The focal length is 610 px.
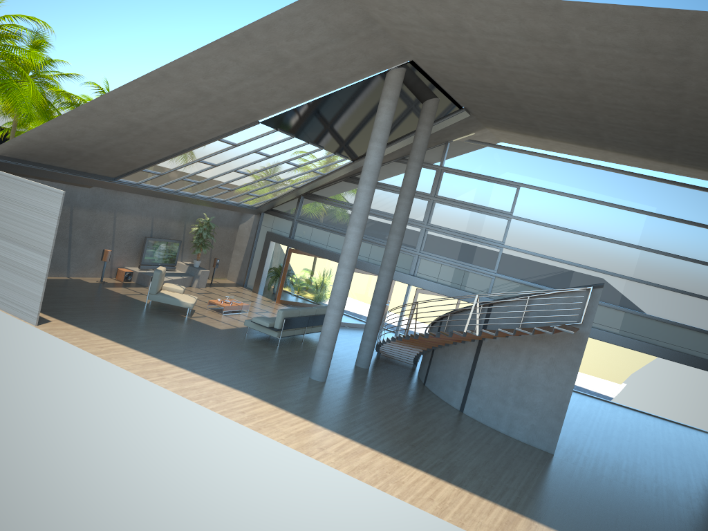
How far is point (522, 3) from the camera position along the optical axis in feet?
27.5

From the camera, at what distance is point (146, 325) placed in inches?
563

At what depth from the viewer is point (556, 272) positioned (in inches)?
695

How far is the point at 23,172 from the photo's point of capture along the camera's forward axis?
558 inches

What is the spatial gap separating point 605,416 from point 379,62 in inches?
451

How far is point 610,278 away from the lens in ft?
56.6

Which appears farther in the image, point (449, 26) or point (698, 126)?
point (698, 126)

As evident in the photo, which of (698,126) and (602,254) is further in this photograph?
(602,254)

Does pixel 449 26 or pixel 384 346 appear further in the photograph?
pixel 384 346

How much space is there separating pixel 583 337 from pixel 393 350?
549cm

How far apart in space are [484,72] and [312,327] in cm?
831

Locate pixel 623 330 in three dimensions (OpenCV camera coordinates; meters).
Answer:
(7.54, 1.81, 17.17)

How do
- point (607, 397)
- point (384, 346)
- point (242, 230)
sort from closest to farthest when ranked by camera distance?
point (384, 346)
point (607, 397)
point (242, 230)

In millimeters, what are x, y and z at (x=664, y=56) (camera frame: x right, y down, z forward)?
(4555, -3065, 8987)

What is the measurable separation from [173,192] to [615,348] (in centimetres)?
2568

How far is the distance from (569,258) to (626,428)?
190 inches

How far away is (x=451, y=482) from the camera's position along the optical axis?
9.78 metres

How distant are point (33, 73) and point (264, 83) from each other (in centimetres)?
1586

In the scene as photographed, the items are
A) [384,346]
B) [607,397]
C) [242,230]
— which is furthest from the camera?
[242,230]

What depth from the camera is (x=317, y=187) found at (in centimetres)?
2106

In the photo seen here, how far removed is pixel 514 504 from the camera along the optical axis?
9.58 metres

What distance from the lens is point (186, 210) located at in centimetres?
2063

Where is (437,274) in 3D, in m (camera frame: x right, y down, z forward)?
(2.57, 0.27, 18.90)
